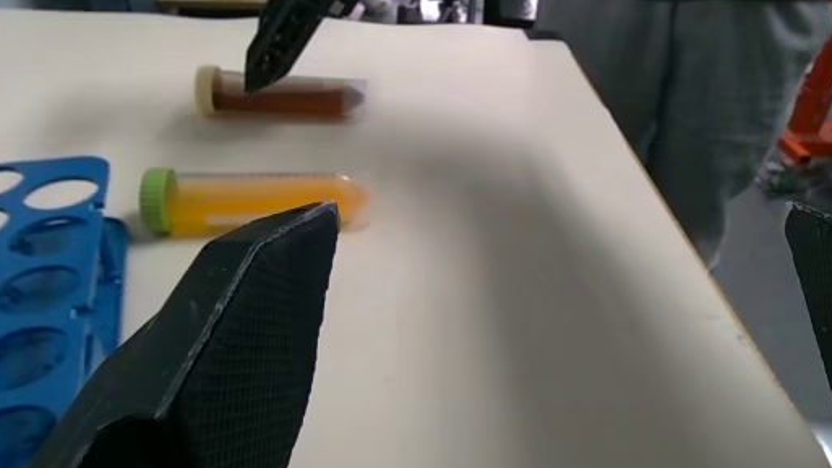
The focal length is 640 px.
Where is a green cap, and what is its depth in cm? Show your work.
Pixel: (159, 182)
Opposite edges: (157, 169), (157, 232)
Size in pixels = 232 − 169 = 63 px
True size ≈ 3.2 cm
Distance = focal length × true size / size in pixels = 640 × 3.2 / 63 = 32.5 cm
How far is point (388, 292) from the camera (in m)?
0.31
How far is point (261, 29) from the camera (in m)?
0.41
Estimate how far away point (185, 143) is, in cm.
40.9
